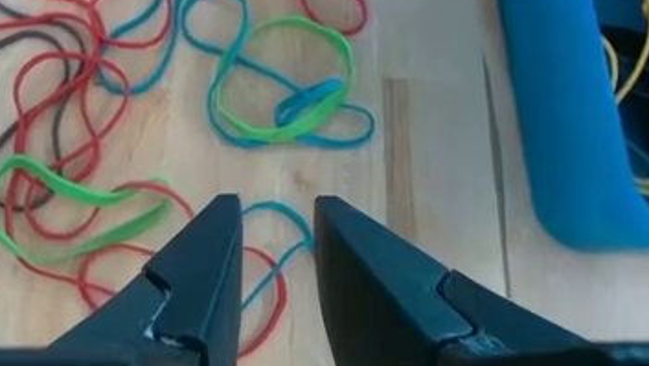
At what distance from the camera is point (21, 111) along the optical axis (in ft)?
0.723

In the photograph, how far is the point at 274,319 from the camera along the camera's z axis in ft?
0.726

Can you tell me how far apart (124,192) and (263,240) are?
0.181 feet

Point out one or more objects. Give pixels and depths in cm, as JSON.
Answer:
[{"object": "bin", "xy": [541, 37], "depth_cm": 23.1}]

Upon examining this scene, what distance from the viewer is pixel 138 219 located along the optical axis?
0.728 ft

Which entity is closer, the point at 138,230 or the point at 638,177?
the point at 138,230

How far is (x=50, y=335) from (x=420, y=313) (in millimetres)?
178

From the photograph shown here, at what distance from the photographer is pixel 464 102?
0.258 metres

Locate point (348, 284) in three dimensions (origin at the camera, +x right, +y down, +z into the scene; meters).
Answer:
(0.003, 0.014, 0.090)

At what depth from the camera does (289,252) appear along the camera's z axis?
226 millimetres

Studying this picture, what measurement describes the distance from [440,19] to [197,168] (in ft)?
0.412

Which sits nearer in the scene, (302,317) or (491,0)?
(302,317)

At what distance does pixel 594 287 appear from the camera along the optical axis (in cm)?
24.5

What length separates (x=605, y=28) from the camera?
0.251 m

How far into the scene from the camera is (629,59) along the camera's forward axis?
24.9cm

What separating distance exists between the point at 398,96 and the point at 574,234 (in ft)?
0.270

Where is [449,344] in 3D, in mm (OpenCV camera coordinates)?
(12, 16, 64)

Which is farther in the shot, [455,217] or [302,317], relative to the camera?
[455,217]
